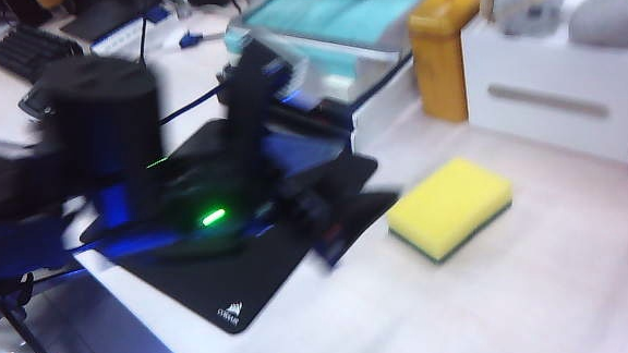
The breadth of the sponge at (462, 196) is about 7.5cm.
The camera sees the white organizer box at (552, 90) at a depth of 47.5cm.
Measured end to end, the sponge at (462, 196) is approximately 10.6cm.
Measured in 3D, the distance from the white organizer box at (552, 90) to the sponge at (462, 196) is 13.2cm.
